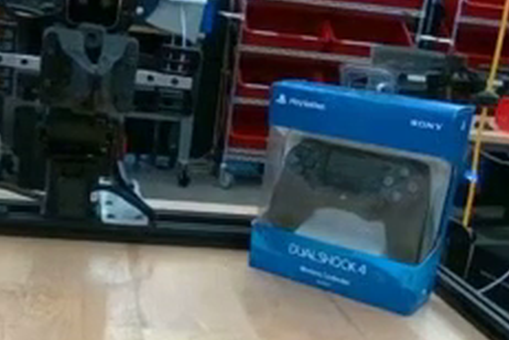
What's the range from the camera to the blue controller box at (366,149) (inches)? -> Roughly 24.5 in.
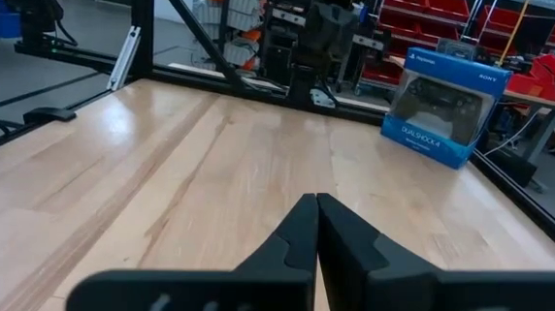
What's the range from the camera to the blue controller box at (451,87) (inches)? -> Roughly 22.1 in.
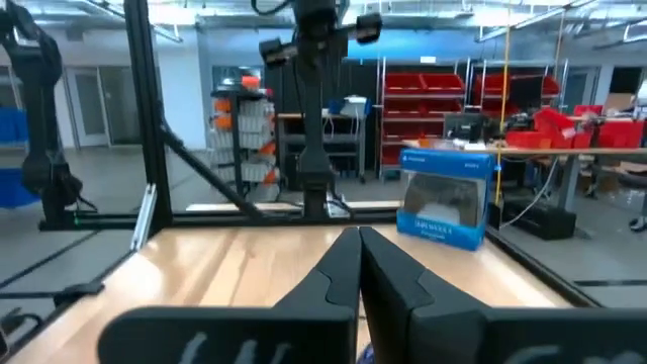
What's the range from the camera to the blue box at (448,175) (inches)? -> Roughly 24.8 in.
